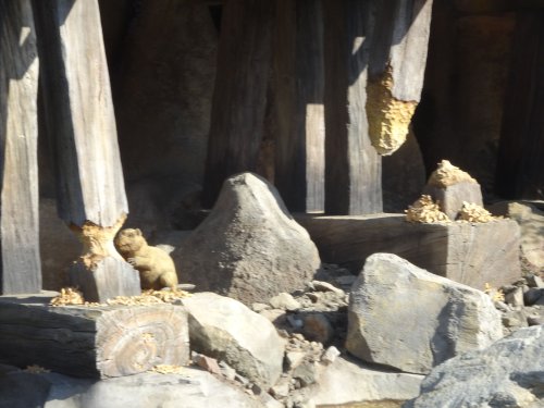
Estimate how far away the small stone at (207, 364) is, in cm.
1368.7
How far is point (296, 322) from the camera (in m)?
15.61
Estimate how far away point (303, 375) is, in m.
14.64
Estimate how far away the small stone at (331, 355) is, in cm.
1489.8
